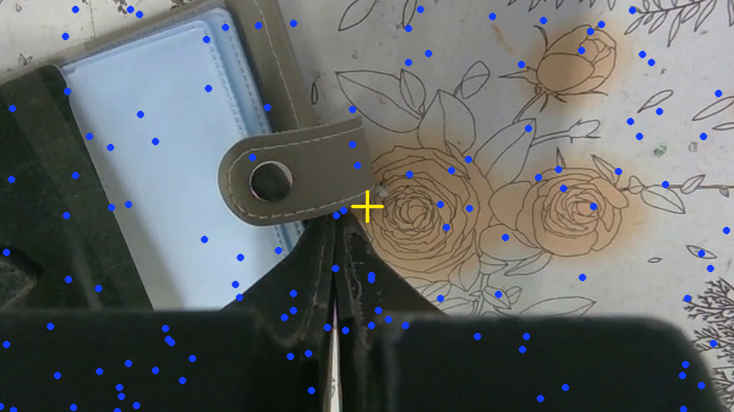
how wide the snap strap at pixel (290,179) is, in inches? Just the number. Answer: 0.9
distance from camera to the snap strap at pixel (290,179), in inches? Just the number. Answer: 5.2
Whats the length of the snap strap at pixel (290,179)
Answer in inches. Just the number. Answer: 1.5
